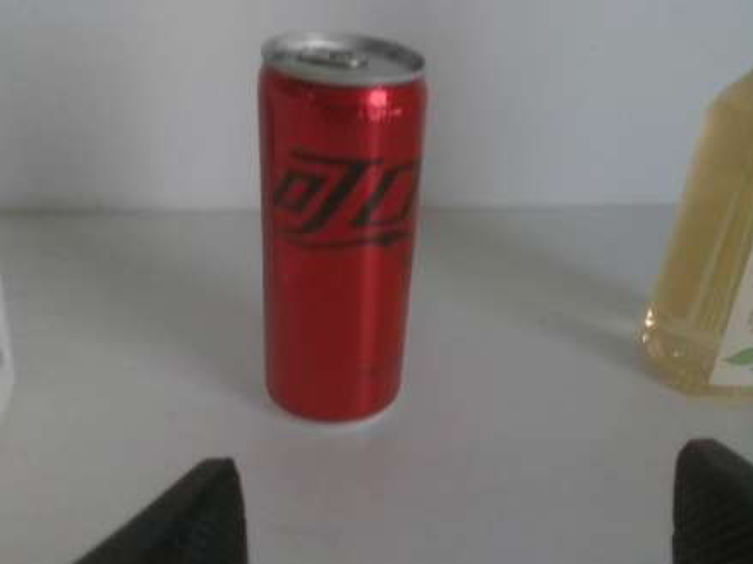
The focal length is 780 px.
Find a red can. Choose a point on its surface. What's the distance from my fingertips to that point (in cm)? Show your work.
Where the fingertips would meet: at (464, 511), depth ≈ 11.9 cm
Red can: at (342, 79), depth ≈ 24.4 cm
Forward = object depth − fingertip depth = 24.4 − 11.9 = 12.5 cm
Right of the fingertips ≈ -3.4 cm
Down from the fingertips ≈ -10.3 cm
Total distance = √(forward² + right² + down²) = √(12.5² + (-3.4)² + (-10.3)²) = 16.5 cm
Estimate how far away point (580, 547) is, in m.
0.282
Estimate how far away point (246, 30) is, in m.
0.436
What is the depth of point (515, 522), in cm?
28.9
